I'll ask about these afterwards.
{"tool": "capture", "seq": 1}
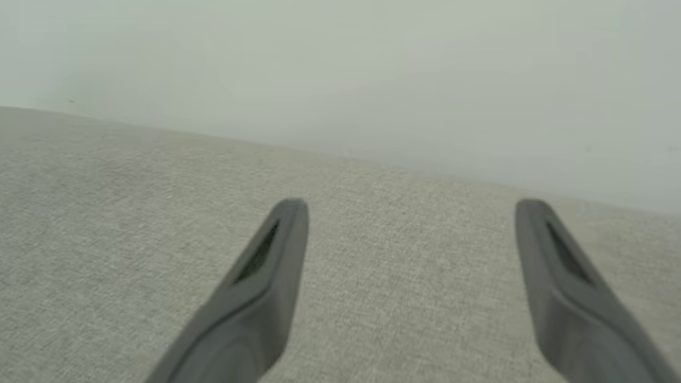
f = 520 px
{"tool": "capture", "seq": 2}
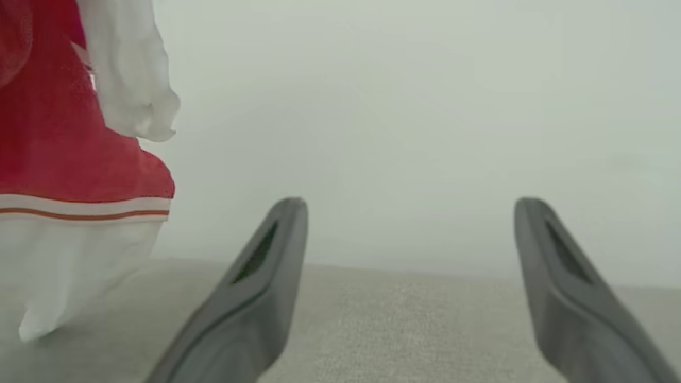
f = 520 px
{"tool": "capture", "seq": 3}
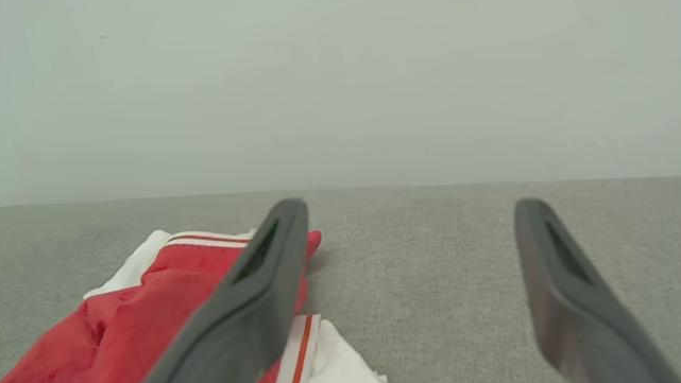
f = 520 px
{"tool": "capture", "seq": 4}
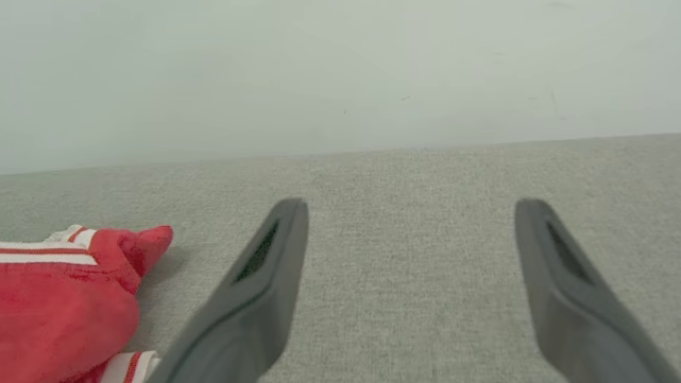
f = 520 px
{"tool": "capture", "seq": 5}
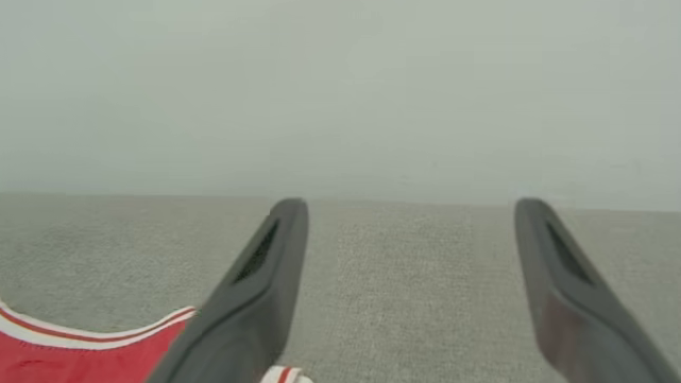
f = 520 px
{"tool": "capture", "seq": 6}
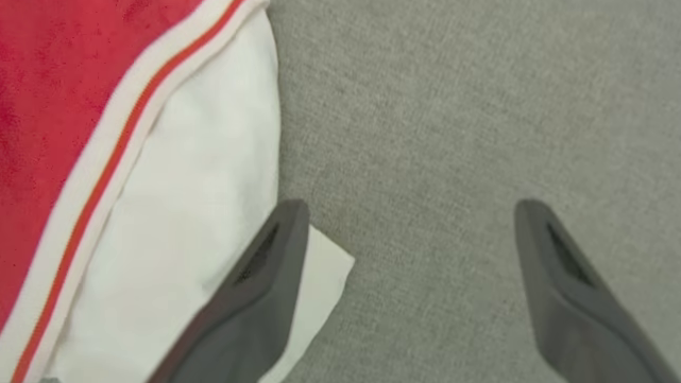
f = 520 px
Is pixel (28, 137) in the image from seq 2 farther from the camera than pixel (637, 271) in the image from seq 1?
yes
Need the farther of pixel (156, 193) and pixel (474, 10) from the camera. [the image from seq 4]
pixel (474, 10)
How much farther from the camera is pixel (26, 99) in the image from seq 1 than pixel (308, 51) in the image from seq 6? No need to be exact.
61 centimeters
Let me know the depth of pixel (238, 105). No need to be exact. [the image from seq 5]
66 centimeters
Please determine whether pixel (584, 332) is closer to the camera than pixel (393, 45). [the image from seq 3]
yes
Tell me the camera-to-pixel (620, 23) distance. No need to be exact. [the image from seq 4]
50 centimeters
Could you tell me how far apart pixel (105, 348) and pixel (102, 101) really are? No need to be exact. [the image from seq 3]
64 centimeters
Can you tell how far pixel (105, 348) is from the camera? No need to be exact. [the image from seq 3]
21 centimeters
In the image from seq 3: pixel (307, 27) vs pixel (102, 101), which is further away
pixel (102, 101)
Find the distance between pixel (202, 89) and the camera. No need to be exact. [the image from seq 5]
67 centimeters
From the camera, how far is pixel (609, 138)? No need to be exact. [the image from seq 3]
62 centimeters
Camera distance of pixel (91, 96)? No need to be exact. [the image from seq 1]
74 centimeters
